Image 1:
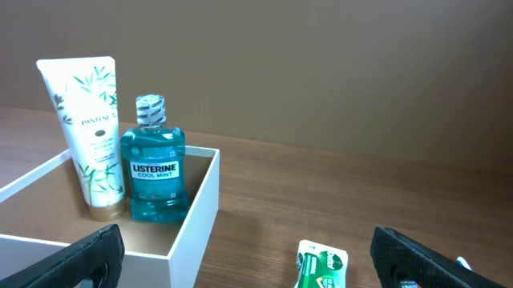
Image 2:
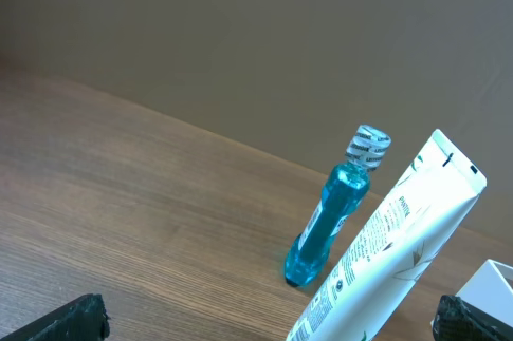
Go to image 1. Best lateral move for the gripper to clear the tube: right.
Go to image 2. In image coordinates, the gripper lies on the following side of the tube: left.
